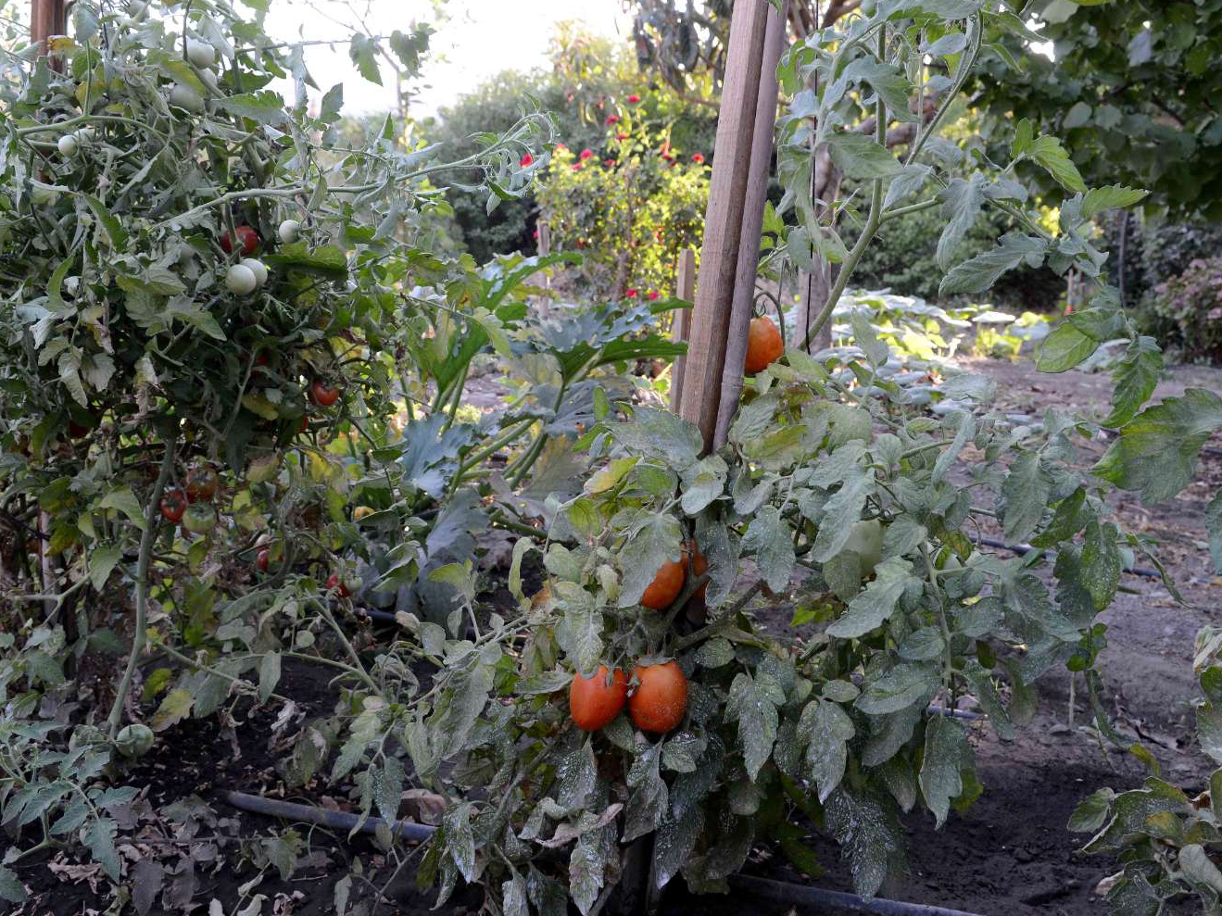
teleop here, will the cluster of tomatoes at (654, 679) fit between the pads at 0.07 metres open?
No.
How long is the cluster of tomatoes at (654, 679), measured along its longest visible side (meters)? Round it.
0.3 metres.
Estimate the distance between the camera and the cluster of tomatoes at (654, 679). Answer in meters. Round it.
1.5 metres.
